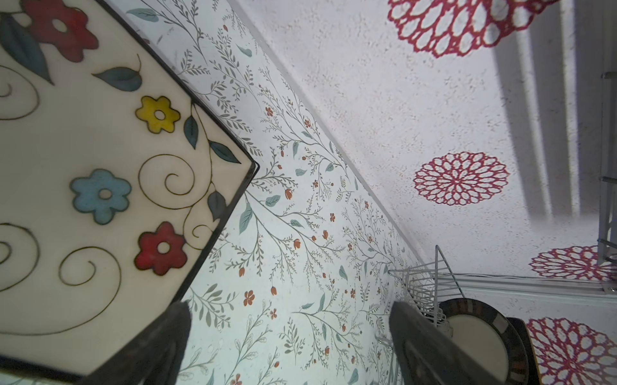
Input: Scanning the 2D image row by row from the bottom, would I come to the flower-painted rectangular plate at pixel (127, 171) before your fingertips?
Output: no
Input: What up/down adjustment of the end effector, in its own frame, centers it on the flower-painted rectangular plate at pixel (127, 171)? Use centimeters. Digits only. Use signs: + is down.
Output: -2.2
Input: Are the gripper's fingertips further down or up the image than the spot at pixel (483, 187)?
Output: down
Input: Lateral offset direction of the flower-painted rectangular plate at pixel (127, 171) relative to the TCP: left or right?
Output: left
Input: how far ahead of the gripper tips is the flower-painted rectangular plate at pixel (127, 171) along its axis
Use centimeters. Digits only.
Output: 10.5
